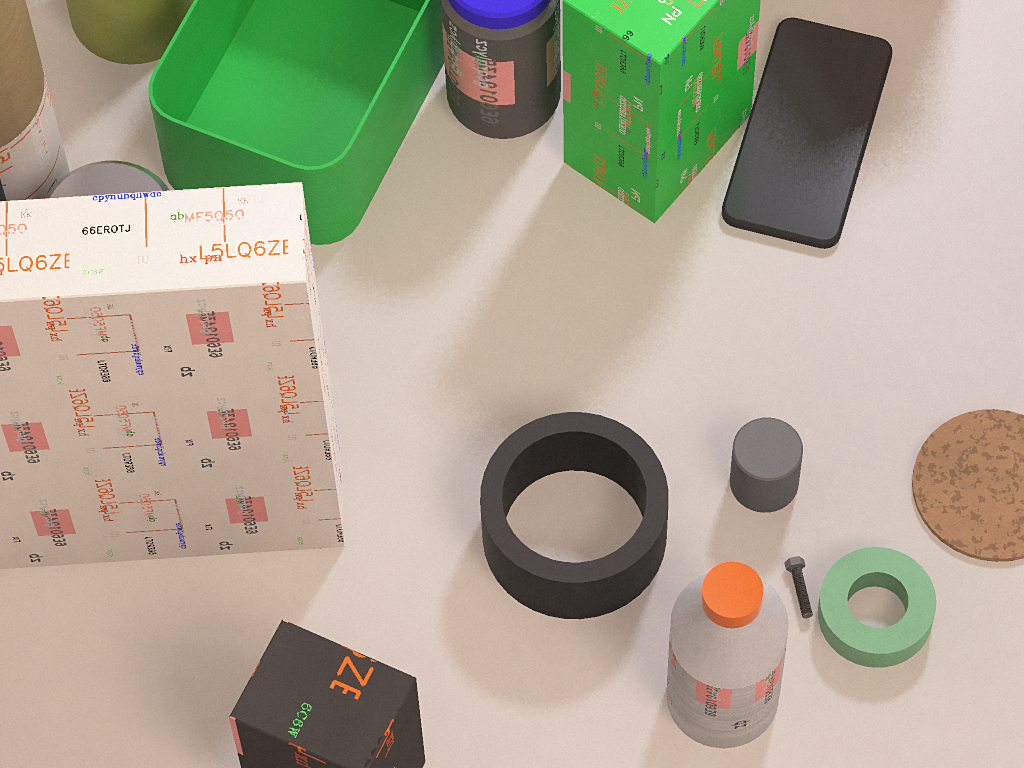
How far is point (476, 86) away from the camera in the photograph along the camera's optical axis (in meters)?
1.93

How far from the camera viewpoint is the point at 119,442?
173.7 cm

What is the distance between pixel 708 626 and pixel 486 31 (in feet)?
1.21

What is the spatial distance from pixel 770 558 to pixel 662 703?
0.10 meters

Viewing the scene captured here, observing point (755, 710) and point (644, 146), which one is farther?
point (644, 146)

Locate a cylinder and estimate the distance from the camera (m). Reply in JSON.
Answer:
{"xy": [766, 464], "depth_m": 1.837}

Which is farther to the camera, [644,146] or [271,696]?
[644,146]

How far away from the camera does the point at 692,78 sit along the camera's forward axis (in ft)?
6.10

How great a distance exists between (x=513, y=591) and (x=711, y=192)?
0.27m

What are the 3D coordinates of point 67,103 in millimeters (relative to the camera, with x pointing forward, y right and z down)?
(1996, -255, -161)

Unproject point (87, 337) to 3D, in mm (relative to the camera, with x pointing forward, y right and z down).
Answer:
(1636, -200, -22)

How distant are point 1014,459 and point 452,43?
381 mm

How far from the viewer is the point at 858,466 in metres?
1.88

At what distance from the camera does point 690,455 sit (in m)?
1.89

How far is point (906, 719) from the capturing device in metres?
1.81

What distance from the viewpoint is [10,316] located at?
5.293ft

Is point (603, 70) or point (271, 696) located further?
point (603, 70)

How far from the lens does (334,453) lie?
1.80 m
